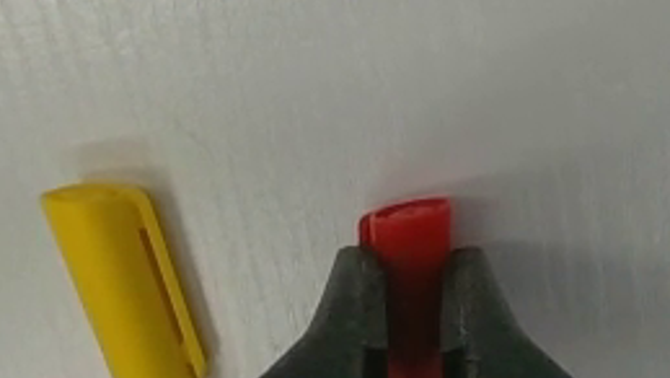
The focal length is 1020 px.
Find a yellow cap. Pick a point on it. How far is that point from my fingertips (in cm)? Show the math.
Where the fingertips would meet: pixel (418, 269), depth ≈ 15.0 cm
Yellow cap: pixel (130, 304), depth ≈ 15.1 cm
Forward = object depth − fingertip depth = 15.1 − 15.0 = 0.1 cm
Right of the fingertips ≈ -4.3 cm
Down from the fingertips ≈ 0.5 cm
Distance = √(forward² + right² + down²) = √(0.1² + (-4.3)² + 0.5²) = 4.3 cm
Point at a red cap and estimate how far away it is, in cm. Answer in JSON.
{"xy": [410, 231], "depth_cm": 14.0}
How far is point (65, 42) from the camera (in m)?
0.147
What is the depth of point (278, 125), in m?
0.148
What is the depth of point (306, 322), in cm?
15.7
